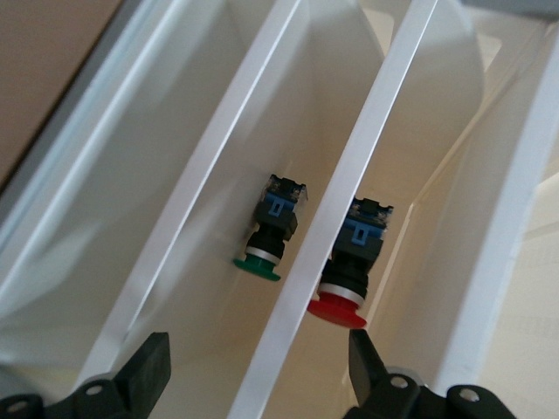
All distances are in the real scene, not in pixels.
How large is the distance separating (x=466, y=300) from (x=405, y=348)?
7.4 centimetres

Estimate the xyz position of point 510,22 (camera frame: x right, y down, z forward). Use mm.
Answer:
(117, -98, 173)

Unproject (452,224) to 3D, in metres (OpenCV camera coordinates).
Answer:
(0.102, 0.007, 0.202)

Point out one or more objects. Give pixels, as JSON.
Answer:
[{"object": "drawer", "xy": [410, 219]}]

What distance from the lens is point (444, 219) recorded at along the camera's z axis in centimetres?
23.1

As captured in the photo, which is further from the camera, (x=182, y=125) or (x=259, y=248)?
(x=259, y=248)

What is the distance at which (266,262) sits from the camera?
26.0 cm

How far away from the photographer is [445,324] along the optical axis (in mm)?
142

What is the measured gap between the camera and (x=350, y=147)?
0.13 meters

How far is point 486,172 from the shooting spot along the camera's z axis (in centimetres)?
17.4

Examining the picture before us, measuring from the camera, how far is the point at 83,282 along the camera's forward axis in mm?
201

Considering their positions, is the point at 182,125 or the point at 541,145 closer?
the point at 541,145

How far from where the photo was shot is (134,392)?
116mm

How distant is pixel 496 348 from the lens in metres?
0.25

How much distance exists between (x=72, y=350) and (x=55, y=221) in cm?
7.3

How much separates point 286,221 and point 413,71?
0.14 m

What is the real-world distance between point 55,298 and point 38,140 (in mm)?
85

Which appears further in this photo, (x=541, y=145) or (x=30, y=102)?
(x=30, y=102)
